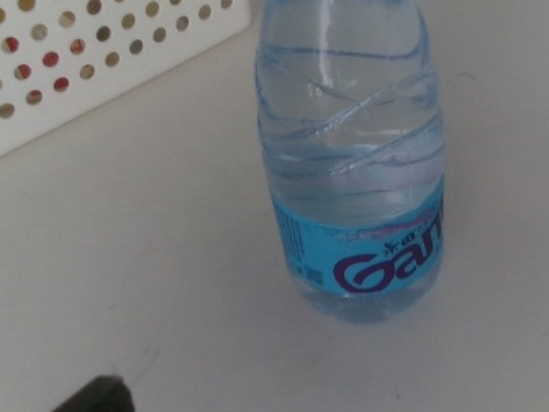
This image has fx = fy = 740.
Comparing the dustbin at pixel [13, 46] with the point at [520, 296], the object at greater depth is the dustbin at pixel [13, 46].
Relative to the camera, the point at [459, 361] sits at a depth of 11 inches.
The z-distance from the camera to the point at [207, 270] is 13 inches.
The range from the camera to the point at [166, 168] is 16 inches.
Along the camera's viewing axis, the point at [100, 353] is 12 inches out.
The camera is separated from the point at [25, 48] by 15 inches.
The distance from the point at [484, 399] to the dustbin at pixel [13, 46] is 11 inches.
